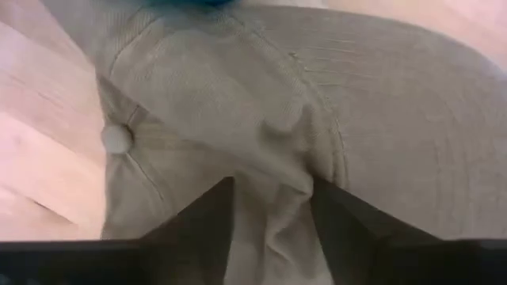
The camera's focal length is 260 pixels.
If the arms must not cross, with one working from the image's left and the other from its right, which object goes to the left arm, the top button at (116, 134) or the grey hat?
The top button.
After a 90-degree counterclockwise rotation of the image, is the grey hat positioned above or below the top button at (116, 134)?
Above.
